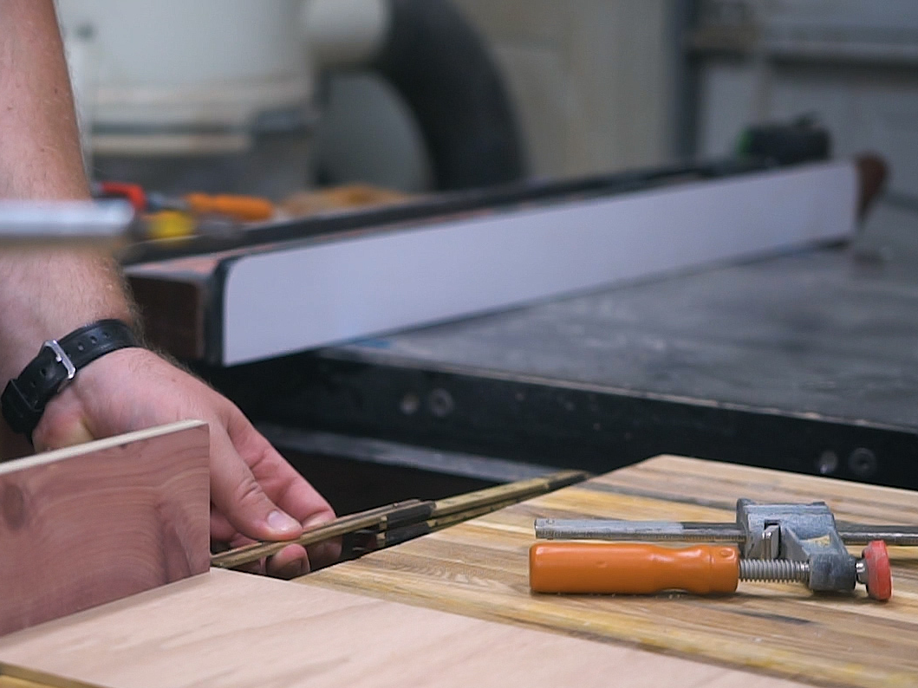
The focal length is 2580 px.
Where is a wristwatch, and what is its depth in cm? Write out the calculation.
Pixel: (61, 370)
Endpoints: (3, 417), (122, 321)
Size in the image = √((122 − 3)² + (417 − 321)²) = 153 px
True size ≈ 6.9 cm
Distance from the camera = focal length × true size ÷ size in the image = 2580 × 6.9 ÷ 153 = 116.4 cm
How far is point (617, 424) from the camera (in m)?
1.373
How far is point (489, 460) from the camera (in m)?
1.423
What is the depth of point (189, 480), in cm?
104.9
